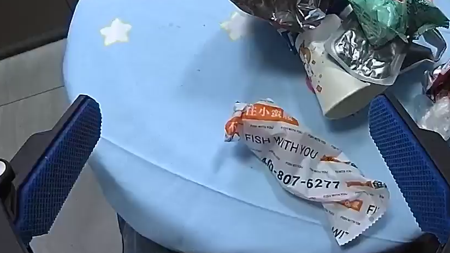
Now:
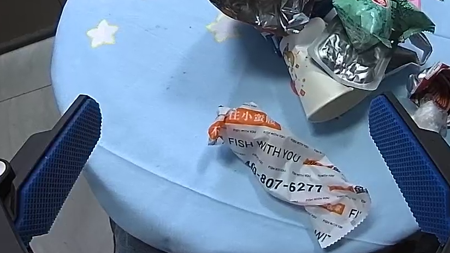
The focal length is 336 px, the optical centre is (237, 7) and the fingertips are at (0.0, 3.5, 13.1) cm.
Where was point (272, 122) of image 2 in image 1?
[289, 117]
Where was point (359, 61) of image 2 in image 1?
[375, 57]
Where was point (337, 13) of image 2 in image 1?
[353, 10]
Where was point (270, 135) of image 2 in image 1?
[287, 131]
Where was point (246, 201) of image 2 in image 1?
[262, 198]
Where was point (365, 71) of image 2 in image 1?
[382, 67]
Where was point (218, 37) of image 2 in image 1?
[232, 35]
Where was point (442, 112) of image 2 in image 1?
out of view
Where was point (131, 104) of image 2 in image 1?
[142, 102]
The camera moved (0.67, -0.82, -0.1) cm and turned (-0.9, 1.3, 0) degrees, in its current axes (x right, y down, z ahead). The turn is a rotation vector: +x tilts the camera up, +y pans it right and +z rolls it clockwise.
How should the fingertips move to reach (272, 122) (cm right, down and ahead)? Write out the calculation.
Same point in image 1: (289, 117)
Lens distortion: small
Corrected for the turn = (289, 117) rotated by (0.9, -1.3, 0) degrees = (281, 111)
Shift in y = 111 - 122 = -11 px
Pixels from centre = 111 - 7 = 104 px
Depth = (focal length * move down - pixels from centre * move ahead) / shift = (336 * (-0.82) - 104 * (-0.1)) / (-11) = (-275.52 - (-10.4)) / (-11) = -265.12 / (-11) = 24.1 cm
Right of the camera ~ 2.6 cm
Down from the camera ~ 8.7 cm
From the fingertips = (right, down, depth) - fingertips = (2.6, 8.7, 24.1) - (0.0, 3.5, 13.1) = (2.6, 5.2, 11.0) cm
Is that point where the fingertips would close? no
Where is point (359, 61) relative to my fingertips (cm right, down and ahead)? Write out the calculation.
Same point in image 1: (375, 57)
Lens distortion: large, but it mostly cancels out here
Corrected for the turn = (375, 57) rotated by (0.9, -1.3, 0) degrees = (366, 51)
Shift in y = 51 - 61 = -10 px
Pixels from centre = 51 - 7 = 44 px
Depth = (focal length * move down - pixels from centre * move ahead) / shift = (336 * (-0.82) - 44 * (-0.1)) / (-10) = (-275.52 - (-4.4)) / (-10) = -271.12 / (-10) = 27.1 cm
Right of the camera ~ 10.4 cm
Down from the camera ~ 4.7 cm
From the fingertips = (right, down, depth) - fingertips = (10.4, 4.7, 27.1) - (0.0, 3.5, 13.1) = (10.4, 1.2, 14.0) cm
Is that point where the fingertips would close? no
